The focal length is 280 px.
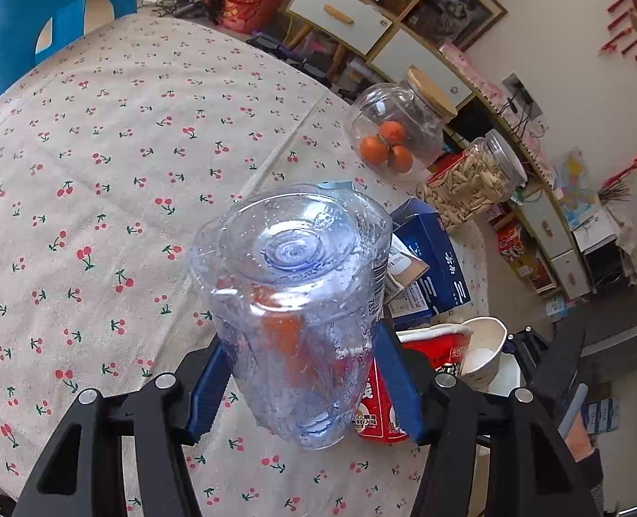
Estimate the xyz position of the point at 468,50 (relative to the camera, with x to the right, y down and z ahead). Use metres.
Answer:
(0.695, -0.938, 0.884)

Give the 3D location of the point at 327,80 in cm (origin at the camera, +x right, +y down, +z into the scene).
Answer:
(4.1, -69.2, 94.1)

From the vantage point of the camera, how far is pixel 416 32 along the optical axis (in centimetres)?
77.0

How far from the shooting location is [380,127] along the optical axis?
315 millimetres

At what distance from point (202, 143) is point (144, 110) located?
7.8 cm

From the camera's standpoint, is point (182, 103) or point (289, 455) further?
point (182, 103)

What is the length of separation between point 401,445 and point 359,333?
0.692 ft

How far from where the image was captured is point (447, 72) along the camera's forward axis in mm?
806

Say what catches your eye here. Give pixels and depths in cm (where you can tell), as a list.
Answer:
- cherry-print tablecloth (83, 205): 15.9 cm
- clear plastic bottle (298, 306)

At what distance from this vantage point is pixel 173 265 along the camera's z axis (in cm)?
18.4

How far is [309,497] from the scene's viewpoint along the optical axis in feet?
0.540

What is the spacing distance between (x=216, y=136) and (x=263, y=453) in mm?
281

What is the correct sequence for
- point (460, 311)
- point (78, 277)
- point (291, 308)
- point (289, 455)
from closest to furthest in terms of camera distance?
point (291, 308) < point (78, 277) < point (289, 455) < point (460, 311)

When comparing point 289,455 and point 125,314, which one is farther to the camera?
point 289,455

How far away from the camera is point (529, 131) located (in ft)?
2.921

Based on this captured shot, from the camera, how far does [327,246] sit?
0.098m

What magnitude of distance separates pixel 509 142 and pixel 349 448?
1312mm

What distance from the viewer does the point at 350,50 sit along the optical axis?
34.54 inches
